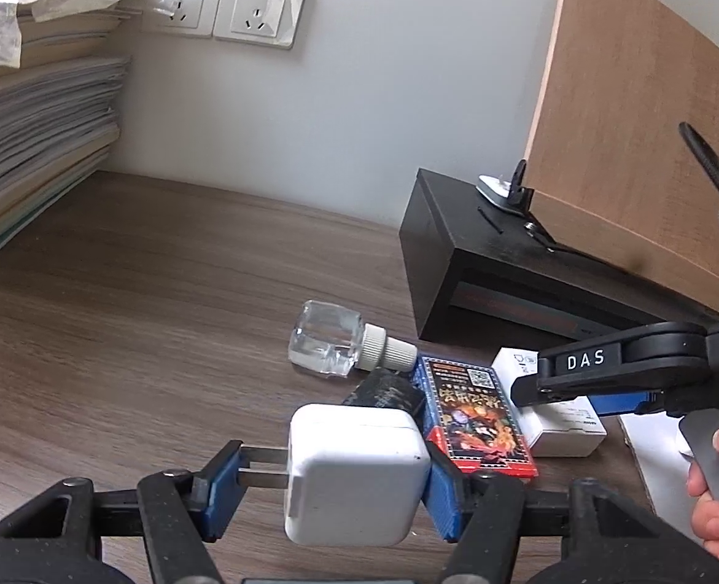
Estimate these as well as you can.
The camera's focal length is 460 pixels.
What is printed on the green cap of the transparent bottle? The cap of the transparent bottle is white, not green, and no print is visible on it.
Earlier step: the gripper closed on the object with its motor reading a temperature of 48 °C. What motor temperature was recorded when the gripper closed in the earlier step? 48 °C
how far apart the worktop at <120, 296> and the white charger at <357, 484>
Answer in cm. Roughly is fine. 23cm
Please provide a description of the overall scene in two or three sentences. A gripper holds a white plug-in charger above a brown wood-grain surface. Behind it lie a clear bottle with a ribbed white cap, a colourful illustrated box and a white box, with a black box-like object and a light wooden panel to the right. A stack of papers stands at the left, near electrical outlets on the pale wall.
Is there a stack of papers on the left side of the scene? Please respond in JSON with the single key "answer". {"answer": "yes"}
